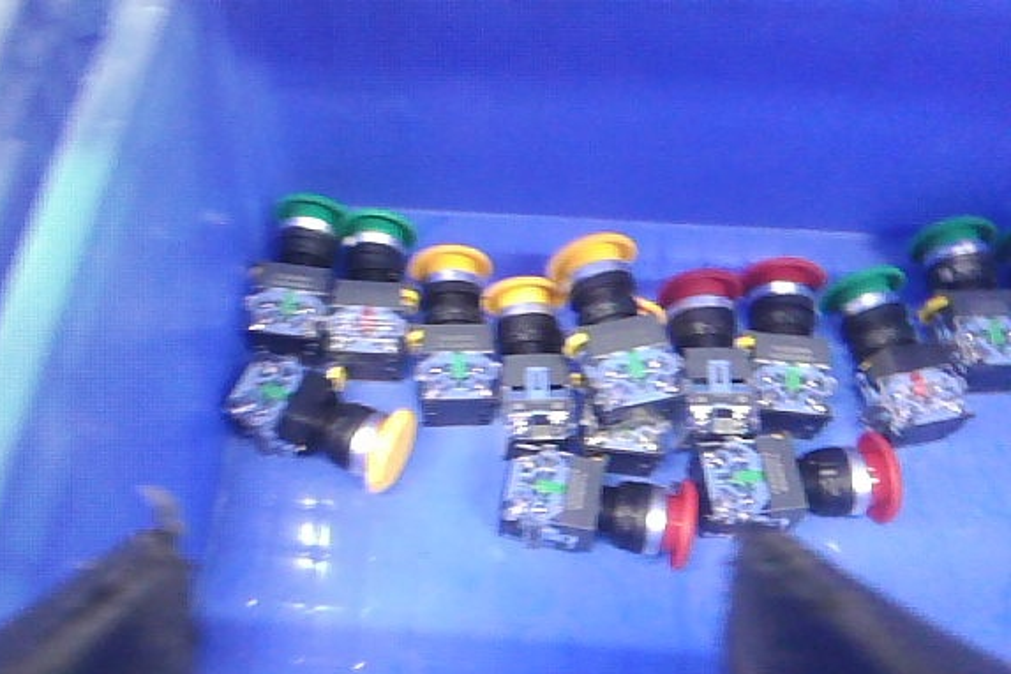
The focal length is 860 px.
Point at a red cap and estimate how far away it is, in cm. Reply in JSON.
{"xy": [703, 281], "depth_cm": 39.0}
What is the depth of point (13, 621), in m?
0.079
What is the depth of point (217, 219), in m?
0.359
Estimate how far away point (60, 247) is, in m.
0.246
